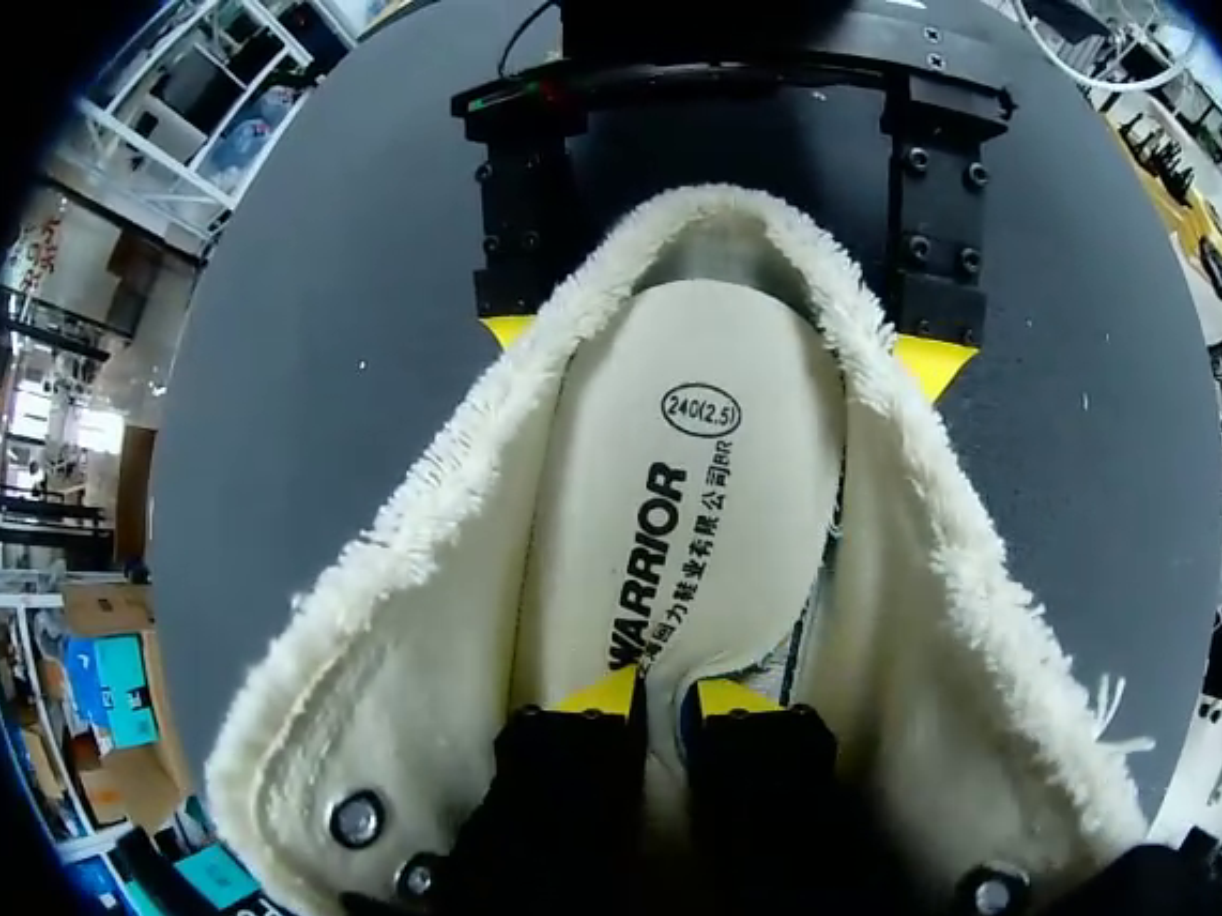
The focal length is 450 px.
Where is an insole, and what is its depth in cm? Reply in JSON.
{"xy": [690, 486], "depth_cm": 9.8}
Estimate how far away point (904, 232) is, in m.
0.07
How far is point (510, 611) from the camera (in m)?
0.10
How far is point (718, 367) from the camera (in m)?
0.10
